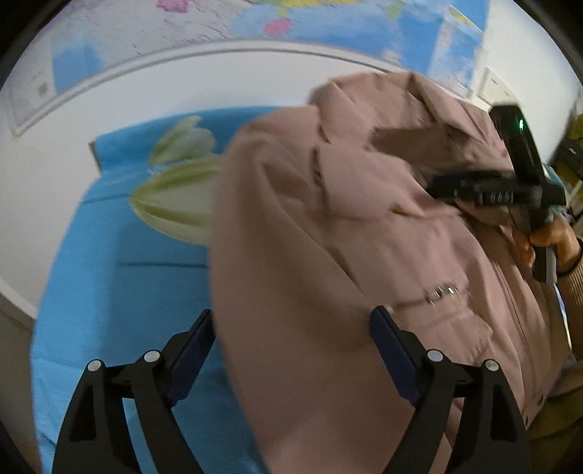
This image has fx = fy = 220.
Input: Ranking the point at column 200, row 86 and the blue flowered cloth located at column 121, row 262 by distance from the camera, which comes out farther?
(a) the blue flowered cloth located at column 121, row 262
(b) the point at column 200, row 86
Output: b
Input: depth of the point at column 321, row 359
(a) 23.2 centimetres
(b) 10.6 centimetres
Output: b
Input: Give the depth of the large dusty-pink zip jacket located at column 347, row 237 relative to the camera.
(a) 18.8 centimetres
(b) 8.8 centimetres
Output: a
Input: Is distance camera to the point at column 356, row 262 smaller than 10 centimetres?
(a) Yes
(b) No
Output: b
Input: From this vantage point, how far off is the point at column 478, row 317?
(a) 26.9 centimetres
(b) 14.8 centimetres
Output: b
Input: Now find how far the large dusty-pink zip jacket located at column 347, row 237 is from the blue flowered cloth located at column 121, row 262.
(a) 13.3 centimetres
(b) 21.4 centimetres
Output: b
